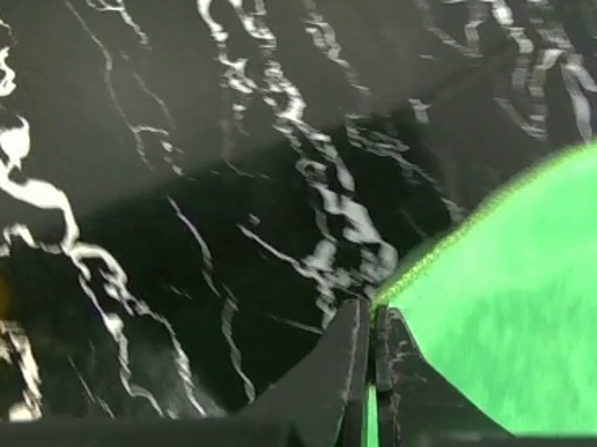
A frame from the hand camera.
- further back: point (x=103, y=338) or point (x=318, y=54): point (x=318, y=54)
- point (x=210, y=135) z-depth: 34.7 centimetres
- point (x=74, y=395) vs point (x=311, y=150) nearer: point (x=74, y=395)
- point (x=233, y=246) camera depth: 34.2 centimetres
- 3D dist point (x=103, y=338) to point (x=318, y=54): 19.4 centimetres
- straight-line distance point (x=311, y=150) to point (x=210, y=135): 5.6 centimetres
- measured depth of point (x=332, y=140): 36.8 centimetres
